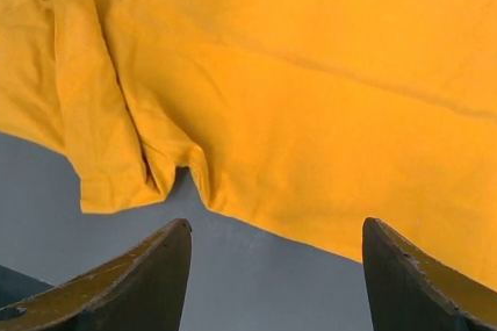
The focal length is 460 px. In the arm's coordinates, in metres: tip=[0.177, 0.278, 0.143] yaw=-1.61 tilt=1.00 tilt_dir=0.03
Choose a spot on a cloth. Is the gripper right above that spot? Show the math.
Cloth: pixel (427, 58)
Where the gripper would land: (301, 225)
Error right in the image ~ 0.077 m
Error up in the image ~ 0.101 m
Image right, in the arm's axes = (cos(yaw), sin(yaw)) = (cos(-1.61), sin(-1.61)) = (-0.039, -0.999)
Image up, in the arm's axes = (-sin(yaw), cos(yaw)) = (0.999, -0.039)
Move = error right * image right + error up * image up = 0.077 * (-0.039, -0.999) + 0.101 * (0.999, -0.039) = (0.098, -0.081) m
Target = tip + move = (0.177, 0.278) + (0.098, -0.081) = (0.275, 0.197) m
Distance to move = sqrt(0.098**2 + (-0.081)**2) = 0.127 m
Lined up (within 0.02 m)? 0.127 >= 0.02, so no
